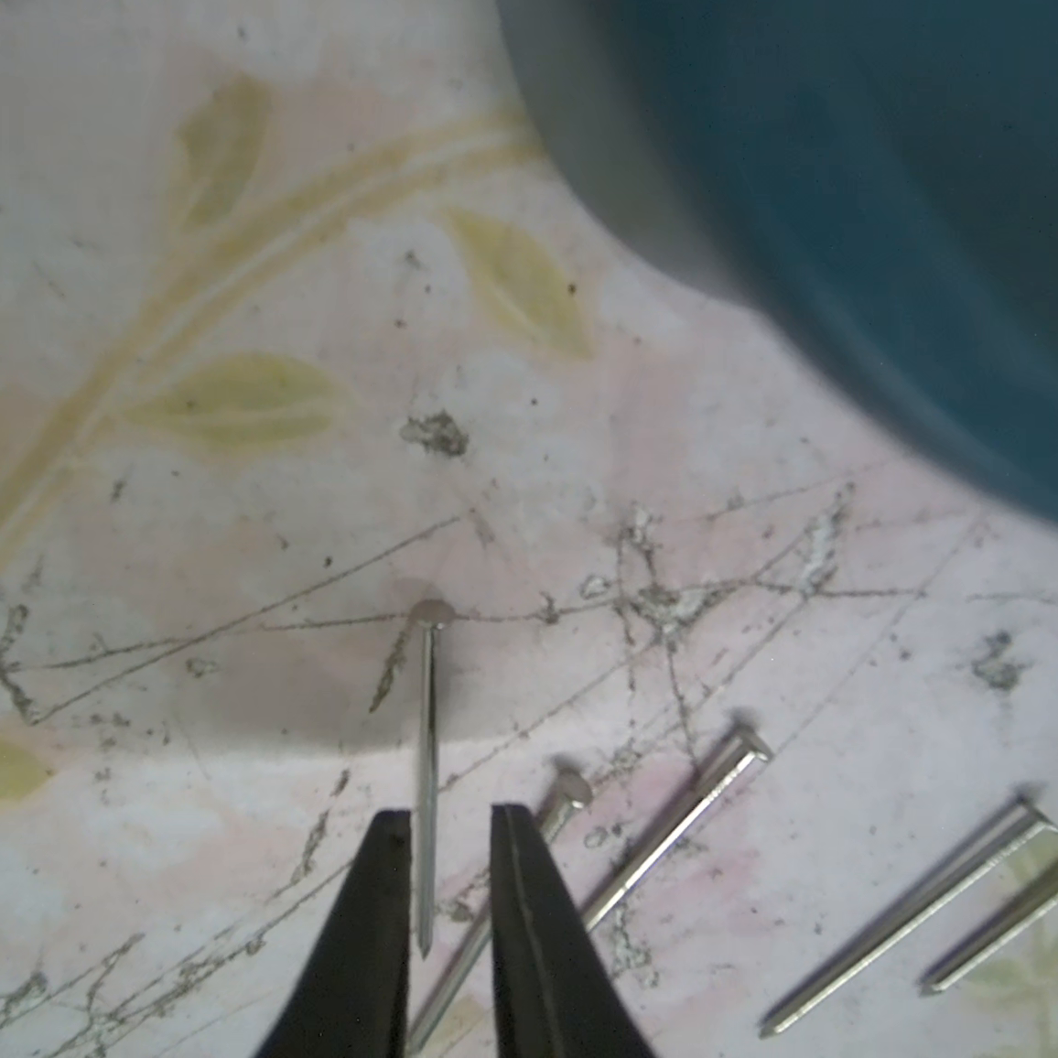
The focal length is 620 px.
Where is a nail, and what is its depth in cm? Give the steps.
Position in the image: (1021, 819)
Endpoints: (789, 993), (1041, 812)
Size in the image = sqrt((1041 - 789)^2 + (993 - 812)^2) = 310 px
Actual size: about 6.3 cm
Depth = focal length * actual size / size in the image = 620 * 6.3 / 310 = 12.6 cm
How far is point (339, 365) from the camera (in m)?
0.090
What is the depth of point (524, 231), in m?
0.086
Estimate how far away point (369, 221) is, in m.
0.084
